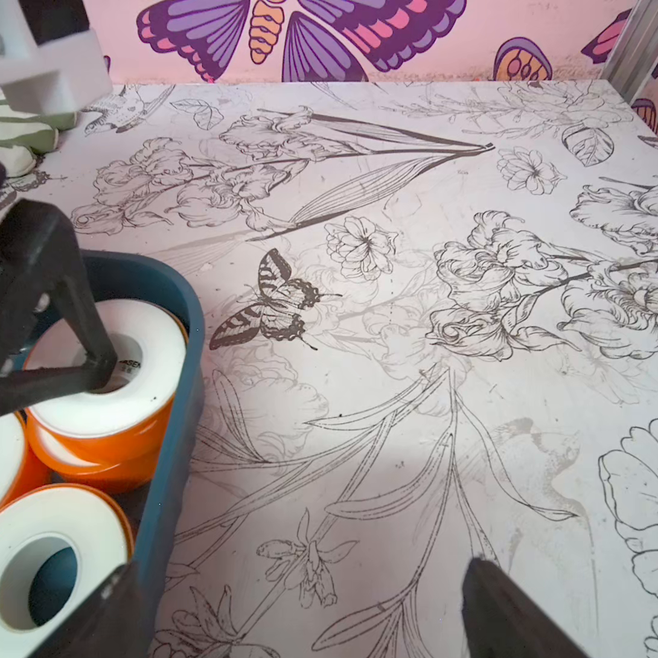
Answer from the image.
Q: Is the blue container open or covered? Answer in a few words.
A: Open, with no lid
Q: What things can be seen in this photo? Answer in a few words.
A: Blue bin, white-and-orange rolls, flower-patterned tabletop, butterfly-patterned wall, black gripper
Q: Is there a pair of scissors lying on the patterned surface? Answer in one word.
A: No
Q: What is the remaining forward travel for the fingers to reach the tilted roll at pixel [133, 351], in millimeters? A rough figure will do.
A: 107 mm.
